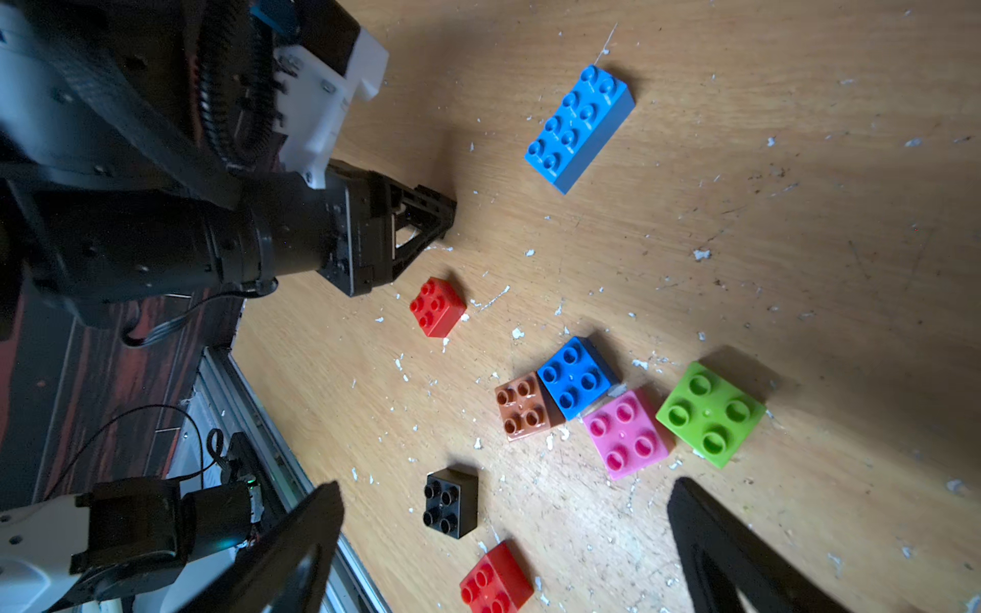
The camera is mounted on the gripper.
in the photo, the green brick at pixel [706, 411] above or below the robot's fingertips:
above
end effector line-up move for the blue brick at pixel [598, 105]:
0.057 m right, 0.095 m up
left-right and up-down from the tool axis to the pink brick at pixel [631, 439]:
0.065 m right, 0.043 m down
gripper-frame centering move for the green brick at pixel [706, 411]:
0.092 m right, 0.020 m down
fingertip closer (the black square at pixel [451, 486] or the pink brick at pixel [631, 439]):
the pink brick
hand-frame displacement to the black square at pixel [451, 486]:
0.031 m left, 0.116 m down, 0.091 m forward
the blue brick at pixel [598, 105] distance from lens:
0.201 m
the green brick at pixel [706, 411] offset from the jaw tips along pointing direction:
0.054 m
